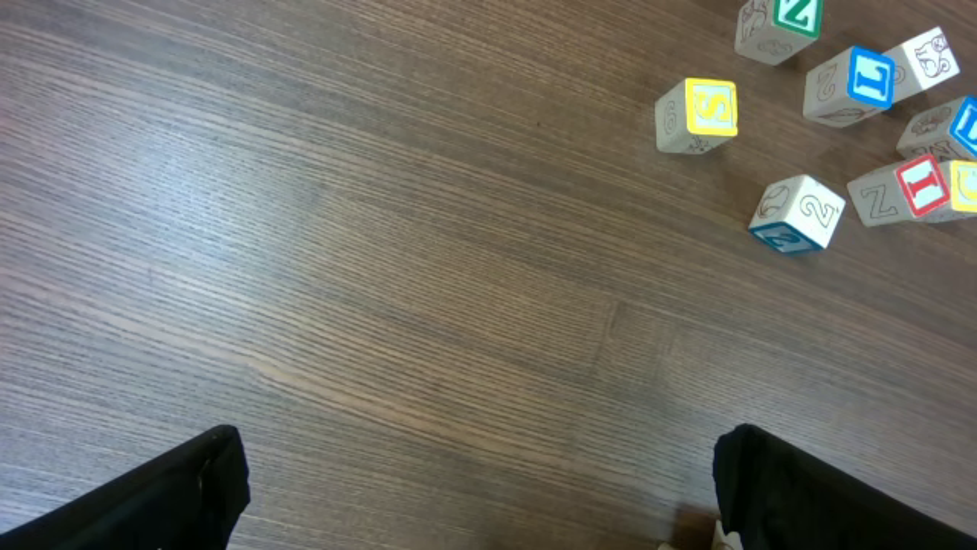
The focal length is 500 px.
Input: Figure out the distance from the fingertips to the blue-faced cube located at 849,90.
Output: around 30.0 centimeters
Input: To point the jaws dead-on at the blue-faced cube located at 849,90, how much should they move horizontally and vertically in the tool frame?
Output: right 19.9 centimeters, then up 4.5 centimeters
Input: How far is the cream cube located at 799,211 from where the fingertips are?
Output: around 24.2 centimeters
